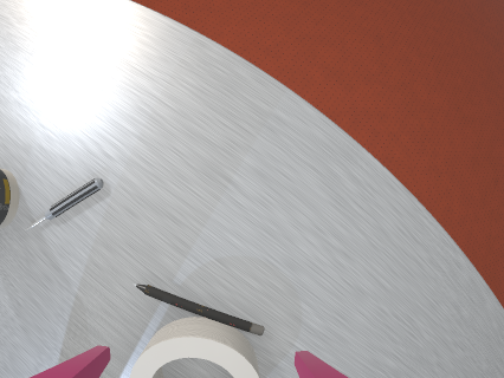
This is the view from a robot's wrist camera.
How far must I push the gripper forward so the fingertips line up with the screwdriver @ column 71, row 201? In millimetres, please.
Along where the gripper points, the separation between its tips and the screwdriver @ column 71, row 201 is 113 mm.
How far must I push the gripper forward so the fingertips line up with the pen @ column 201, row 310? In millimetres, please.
Along where the gripper points, the separation between its tips and the pen @ column 201, row 310 is 111 mm.
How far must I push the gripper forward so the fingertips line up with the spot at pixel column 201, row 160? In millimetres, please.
Along where the gripper points, the separation between its tips and the spot at pixel column 201, row 160 is 120 mm.
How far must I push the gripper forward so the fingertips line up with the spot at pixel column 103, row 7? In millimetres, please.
Along where the gripper points, the separation between its tips and the spot at pixel column 103, row 7 is 123 mm.
